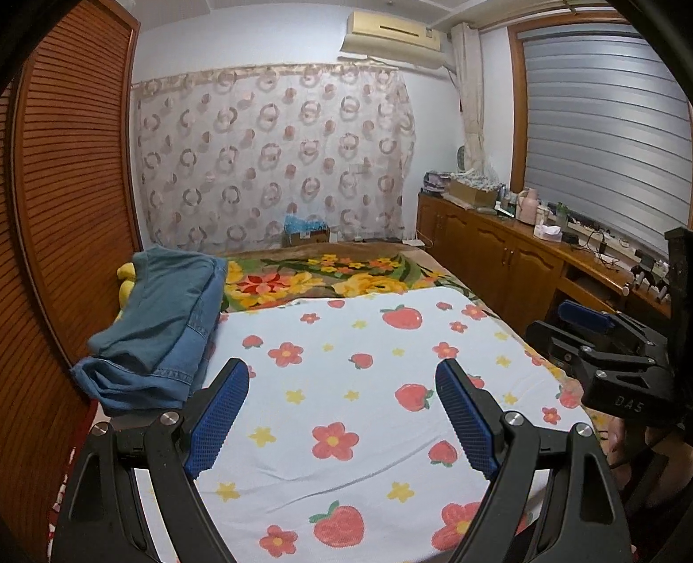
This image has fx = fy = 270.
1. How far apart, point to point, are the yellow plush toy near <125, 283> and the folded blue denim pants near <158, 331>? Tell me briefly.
~0.76 m
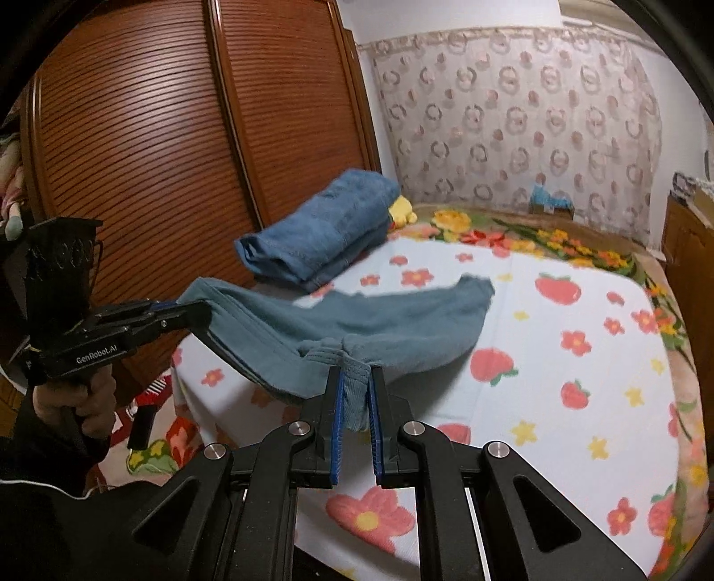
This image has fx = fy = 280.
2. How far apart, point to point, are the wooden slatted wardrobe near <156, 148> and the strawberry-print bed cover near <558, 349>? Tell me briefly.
~0.94 m
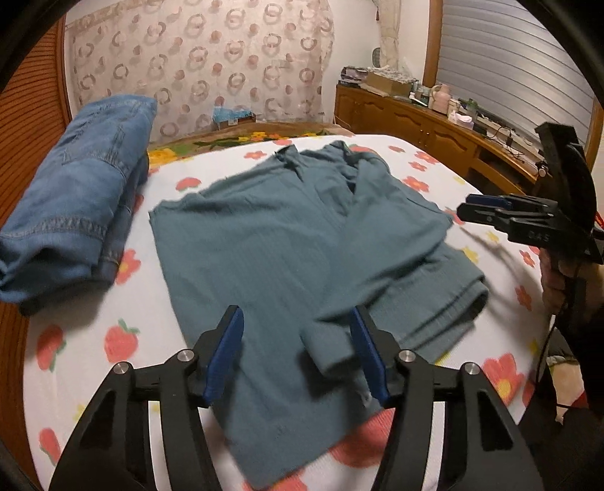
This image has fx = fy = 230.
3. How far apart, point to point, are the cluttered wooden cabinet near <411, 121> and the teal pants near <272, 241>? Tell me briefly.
~1.60 m
